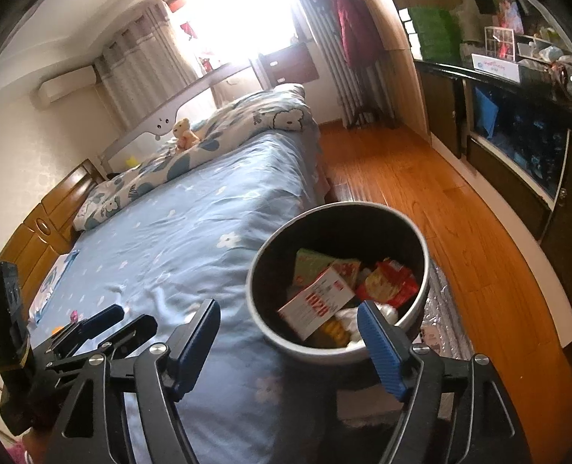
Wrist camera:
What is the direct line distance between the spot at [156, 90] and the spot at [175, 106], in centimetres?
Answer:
Just about 86.7 cm.
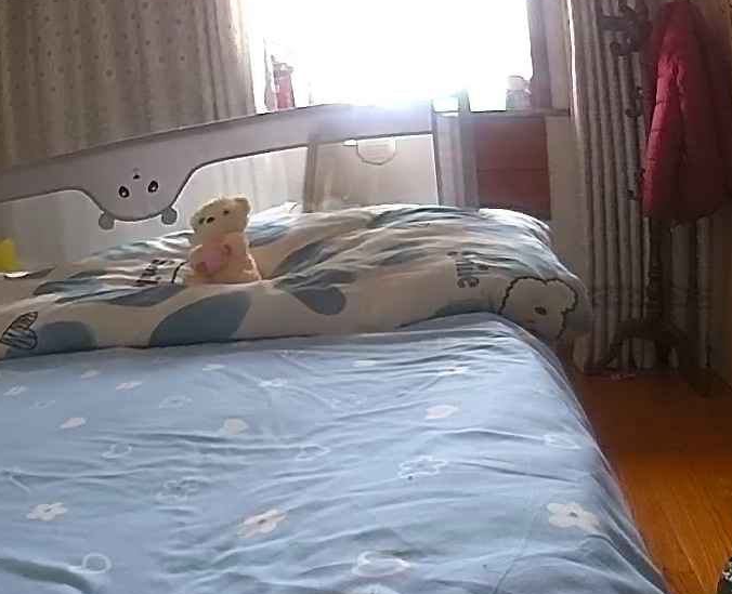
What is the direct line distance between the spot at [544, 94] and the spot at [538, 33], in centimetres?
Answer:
Just about 23.7 cm.
